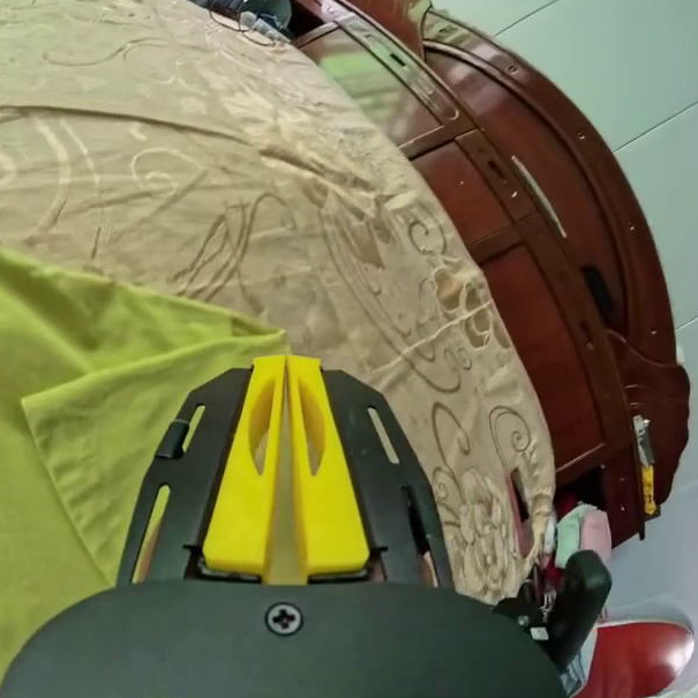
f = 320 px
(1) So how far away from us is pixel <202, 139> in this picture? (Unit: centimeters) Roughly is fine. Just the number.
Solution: 33
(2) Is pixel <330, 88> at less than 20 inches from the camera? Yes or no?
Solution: No.
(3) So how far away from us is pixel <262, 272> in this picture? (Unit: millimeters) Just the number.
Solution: 314
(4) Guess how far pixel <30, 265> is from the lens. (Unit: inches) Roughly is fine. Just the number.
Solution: 5
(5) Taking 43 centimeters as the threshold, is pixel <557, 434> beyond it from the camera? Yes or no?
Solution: Yes.
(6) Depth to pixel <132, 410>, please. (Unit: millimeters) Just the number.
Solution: 157
